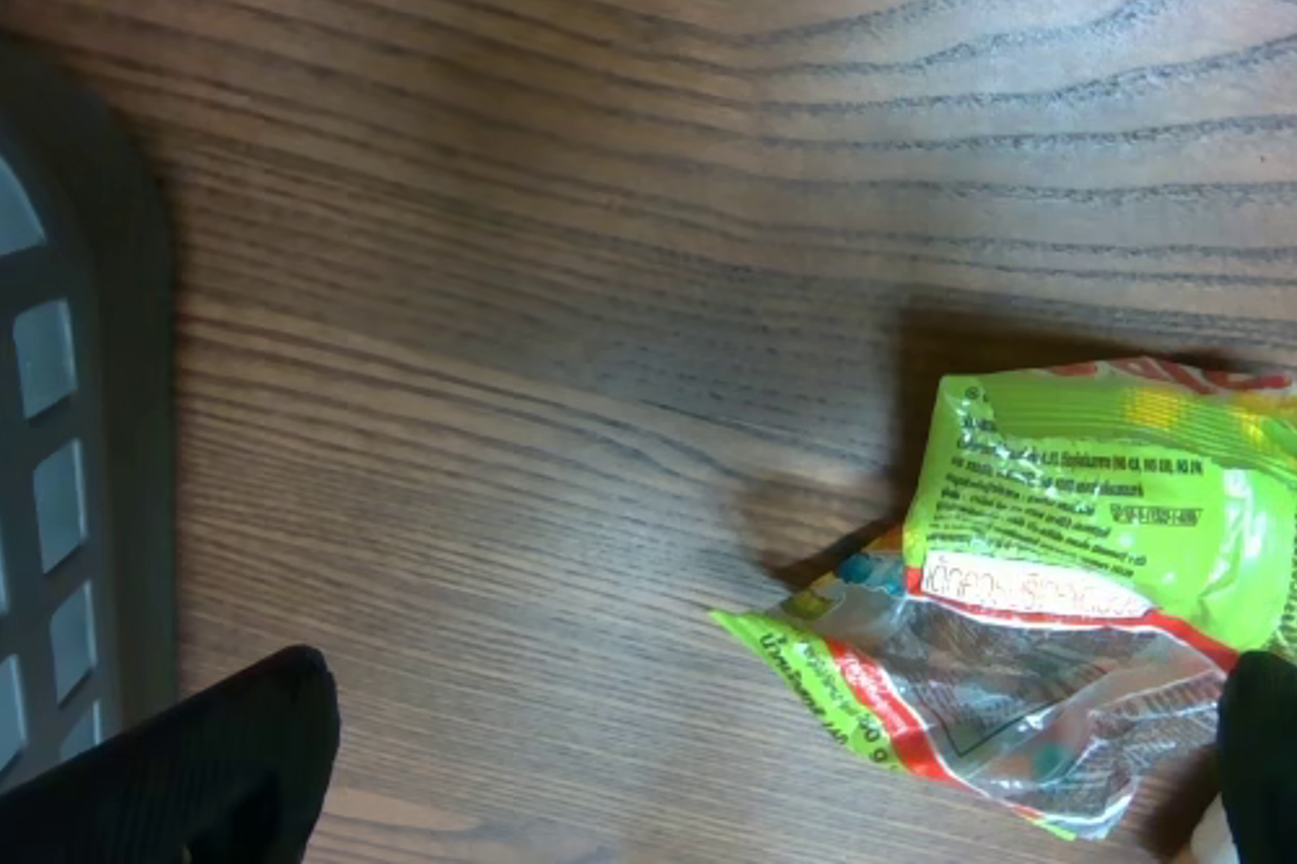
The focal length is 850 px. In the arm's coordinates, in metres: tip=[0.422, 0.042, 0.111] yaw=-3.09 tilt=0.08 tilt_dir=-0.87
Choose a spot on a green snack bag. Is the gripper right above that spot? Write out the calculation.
Green snack bag: pixel (1153, 530)
Going straight down, the gripper lands at: (789, 349)
Offset right in the image ≈ 0.072 m
Offset up in the image ≈ -0.017 m
Image right, in the arm's axes = (cos(yaw), sin(yaw)) = (cos(-3.09), sin(-3.09)) = (-0.999, -0.052)
Image up, in the arm's axes = (-sin(yaw), cos(yaw)) = (0.052, -0.999)
Move = offset right × image right + offset up × image up = 0.072 × (-0.999, -0.052) + (-0.017) × (0.052, -0.999) = (-0.073, 0.013) m
Goal = tip + move = (0.422, 0.042) + (-0.073, 0.013) = (0.349, 0.055) m
Length of the move = √((-0.073)² + 0.013²) = 0.074 m
Lined up (within 0.02 m)? 0.074 ≥ 0.02, so no
